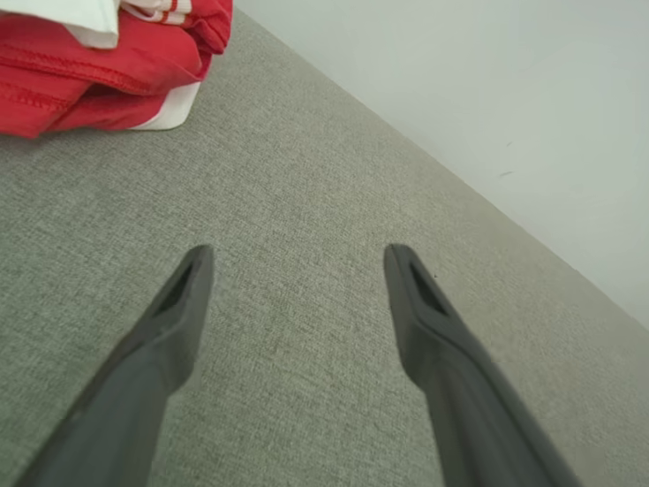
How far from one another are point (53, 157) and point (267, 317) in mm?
102

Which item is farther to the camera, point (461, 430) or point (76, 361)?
point (76, 361)

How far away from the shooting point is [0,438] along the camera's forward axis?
0.358 ft

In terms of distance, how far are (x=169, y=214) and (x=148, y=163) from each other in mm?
27

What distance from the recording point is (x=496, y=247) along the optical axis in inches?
13.94

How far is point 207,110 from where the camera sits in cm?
22.3

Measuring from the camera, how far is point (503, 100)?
0.567 meters

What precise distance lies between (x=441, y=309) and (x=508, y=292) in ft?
0.811

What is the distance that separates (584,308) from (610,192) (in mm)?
311

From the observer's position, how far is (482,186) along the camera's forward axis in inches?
25.39

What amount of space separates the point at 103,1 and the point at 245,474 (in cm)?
15.9

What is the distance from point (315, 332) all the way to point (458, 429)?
0.117 meters

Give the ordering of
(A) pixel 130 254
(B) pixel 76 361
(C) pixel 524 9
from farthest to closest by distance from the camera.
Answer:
1. (C) pixel 524 9
2. (A) pixel 130 254
3. (B) pixel 76 361

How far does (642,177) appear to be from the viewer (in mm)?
618

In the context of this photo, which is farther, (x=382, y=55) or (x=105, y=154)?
(x=382, y=55)

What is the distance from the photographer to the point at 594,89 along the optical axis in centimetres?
55.1

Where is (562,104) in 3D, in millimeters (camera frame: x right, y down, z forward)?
(304, -177, 565)

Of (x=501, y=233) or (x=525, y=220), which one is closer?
(x=501, y=233)

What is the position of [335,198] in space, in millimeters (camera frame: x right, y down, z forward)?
(5, -25, 246)

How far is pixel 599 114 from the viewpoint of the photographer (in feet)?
1.869

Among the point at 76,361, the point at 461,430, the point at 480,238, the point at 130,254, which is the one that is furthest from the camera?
the point at 480,238

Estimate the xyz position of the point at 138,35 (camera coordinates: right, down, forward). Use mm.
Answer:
(-71, -79, 155)

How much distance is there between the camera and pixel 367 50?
541mm
